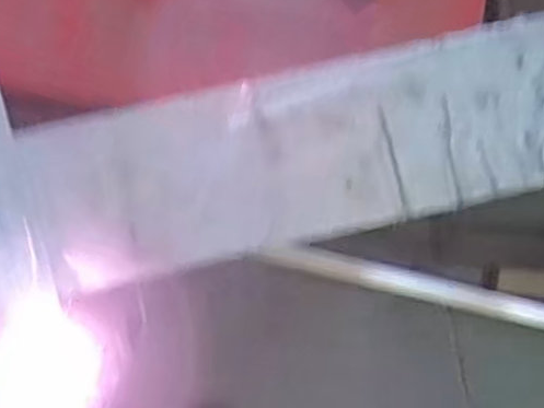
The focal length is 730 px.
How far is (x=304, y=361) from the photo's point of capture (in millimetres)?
1035

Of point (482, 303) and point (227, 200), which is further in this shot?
point (482, 303)

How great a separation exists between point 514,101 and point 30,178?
0.294 m

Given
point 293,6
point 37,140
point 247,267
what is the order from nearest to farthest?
point 37,140
point 293,6
point 247,267

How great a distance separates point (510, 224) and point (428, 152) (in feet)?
1.959

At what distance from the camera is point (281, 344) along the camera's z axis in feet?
3.378

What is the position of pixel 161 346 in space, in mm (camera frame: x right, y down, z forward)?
(-148, 190, 963)

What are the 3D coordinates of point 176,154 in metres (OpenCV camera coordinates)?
(-0.058, -0.030, 0.439)

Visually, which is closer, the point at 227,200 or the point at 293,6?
the point at 227,200

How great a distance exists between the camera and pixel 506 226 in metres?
0.995

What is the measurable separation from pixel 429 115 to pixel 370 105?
37 mm

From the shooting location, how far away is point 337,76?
439 millimetres

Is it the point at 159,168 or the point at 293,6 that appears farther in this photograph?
the point at 293,6

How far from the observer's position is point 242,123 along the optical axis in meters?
0.438

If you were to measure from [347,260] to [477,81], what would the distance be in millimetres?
581

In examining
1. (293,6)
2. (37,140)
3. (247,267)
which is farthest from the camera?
(247,267)

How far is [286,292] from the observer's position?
102.0 cm

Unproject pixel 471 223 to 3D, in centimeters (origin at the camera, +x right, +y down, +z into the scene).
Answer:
(26.8, 2.7, 99.0)

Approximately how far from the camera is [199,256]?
17.45 inches

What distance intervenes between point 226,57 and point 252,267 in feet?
1.481

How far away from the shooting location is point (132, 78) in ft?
1.960

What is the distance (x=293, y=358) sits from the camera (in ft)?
3.395

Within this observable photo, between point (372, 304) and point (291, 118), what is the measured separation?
0.628m
